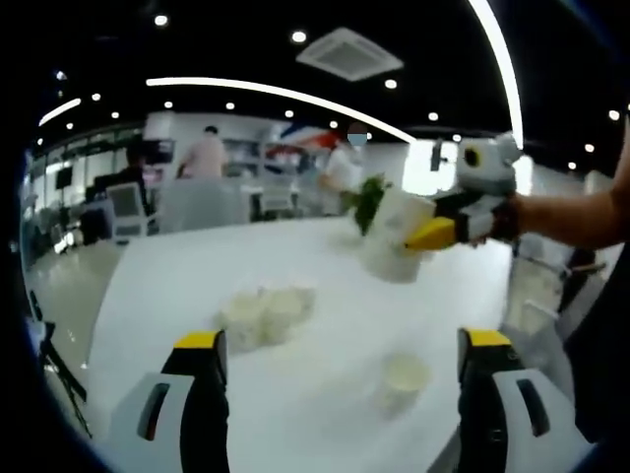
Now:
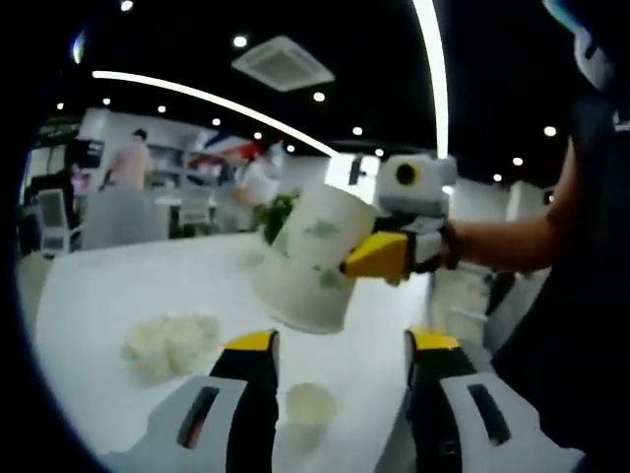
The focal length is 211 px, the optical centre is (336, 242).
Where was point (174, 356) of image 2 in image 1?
[267, 326]
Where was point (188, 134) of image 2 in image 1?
[262, 127]
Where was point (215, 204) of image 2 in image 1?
[297, 191]
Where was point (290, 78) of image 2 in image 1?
[359, 67]
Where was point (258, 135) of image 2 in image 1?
[334, 124]
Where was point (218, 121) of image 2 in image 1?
[291, 113]
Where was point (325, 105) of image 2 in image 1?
[398, 92]
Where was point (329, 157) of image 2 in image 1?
[407, 143]
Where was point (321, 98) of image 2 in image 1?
[393, 85]
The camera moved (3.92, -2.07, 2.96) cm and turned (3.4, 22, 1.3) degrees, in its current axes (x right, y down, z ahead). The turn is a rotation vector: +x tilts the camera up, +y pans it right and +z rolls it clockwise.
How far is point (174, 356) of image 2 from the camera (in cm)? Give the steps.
Same point in image 1: (267, 326)
Lens distortion: too large to triangulate
Depth by eye ≈ 22.4 cm
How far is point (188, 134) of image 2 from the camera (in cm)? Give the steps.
Same point in image 1: (262, 127)
Lens distortion: too large to triangulate
Depth by eye ≈ 361.9 cm
